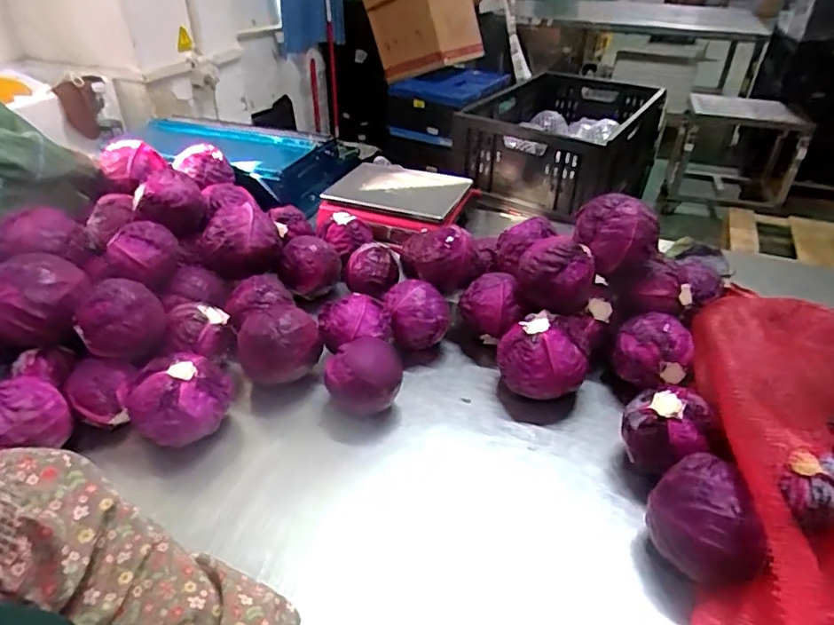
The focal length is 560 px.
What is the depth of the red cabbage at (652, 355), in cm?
85.2
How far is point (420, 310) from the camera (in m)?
0.913
